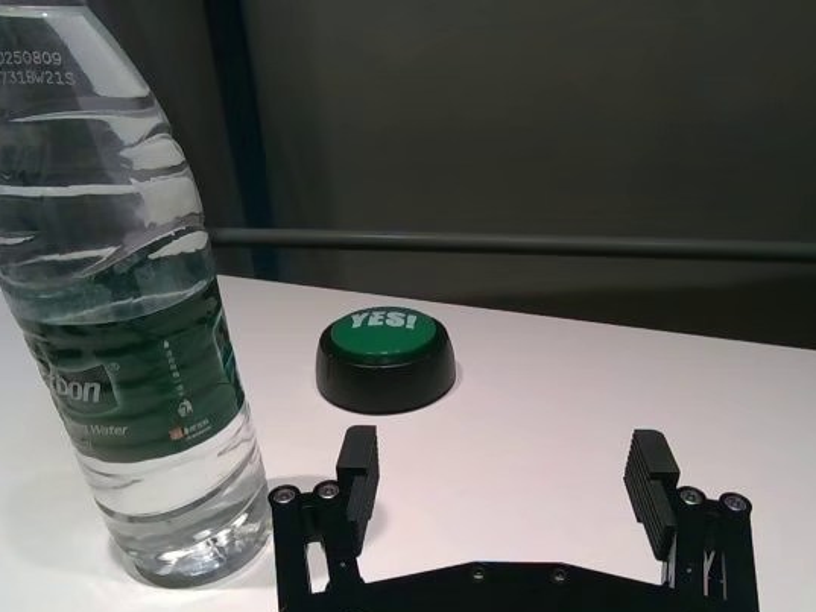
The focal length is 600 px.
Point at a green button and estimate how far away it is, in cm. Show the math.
Location: (386, 360)
Endpoints: (316, 361), (455, 361)
Span in pixels = 455 - 316 = 139 px
True span: about 8.3 cm
Distance from the camera = focal length * true span / span in pixels = 600 * 8.3 / 139 = 35.8 cm
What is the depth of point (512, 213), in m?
0.905
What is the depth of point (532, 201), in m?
0.892
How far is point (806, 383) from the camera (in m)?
0.375
